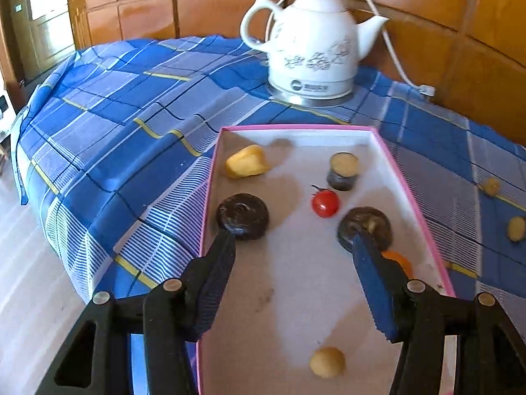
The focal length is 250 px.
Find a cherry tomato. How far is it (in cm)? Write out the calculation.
Position in the image: (326, 202)
Opposite edges: (321, 217), (328, 189)
Span in the image = √((328 − 321)² + (217 − 189)²) = 29 px
Physical span ≈ 2.6 cm
Distance from the camera = focal length × physical span / span in the image = 250 × 2.6 / 29 = 22.4 cm
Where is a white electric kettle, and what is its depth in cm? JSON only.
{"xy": [316, 46], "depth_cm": 32.8}
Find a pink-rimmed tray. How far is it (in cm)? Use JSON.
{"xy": [293, 297], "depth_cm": 17.9}
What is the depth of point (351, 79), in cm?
39.0
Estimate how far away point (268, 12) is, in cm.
52.9
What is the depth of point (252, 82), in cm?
42.7
